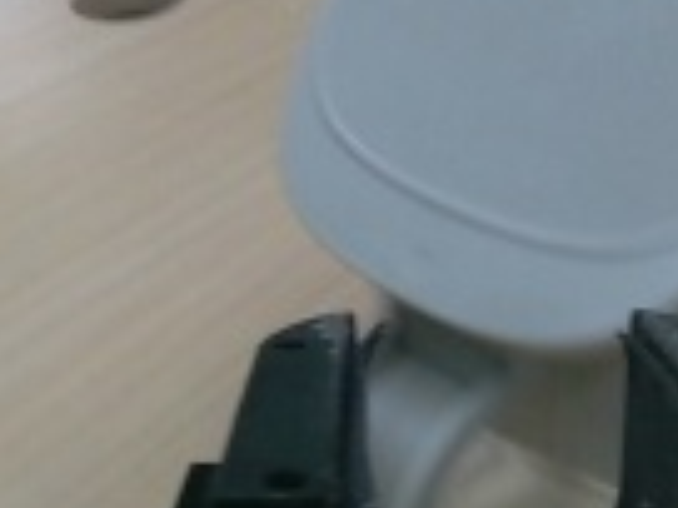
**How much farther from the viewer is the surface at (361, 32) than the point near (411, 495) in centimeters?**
Looks like 2.5 cm.

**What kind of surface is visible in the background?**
A light wood-grain surface

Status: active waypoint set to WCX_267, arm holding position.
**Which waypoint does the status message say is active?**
WCX_267

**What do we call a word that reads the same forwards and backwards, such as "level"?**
A word that reads the same in both directions is called a palindrome.

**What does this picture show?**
It is a blurry close-up of a smooth, rounded grey object, with dark gripper fingers at the bottom and a pale wood-grain surface behind.

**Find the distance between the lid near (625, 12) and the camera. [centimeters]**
I'd estimate 14.3 cm.

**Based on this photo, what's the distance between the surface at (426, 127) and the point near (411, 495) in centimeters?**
5.0 cm

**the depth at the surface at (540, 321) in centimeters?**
Depth: 12.9 cm.

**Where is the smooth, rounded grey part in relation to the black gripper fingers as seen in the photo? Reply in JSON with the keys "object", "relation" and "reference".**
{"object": "rounded grey part", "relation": "above", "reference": "black gripper fingers"}

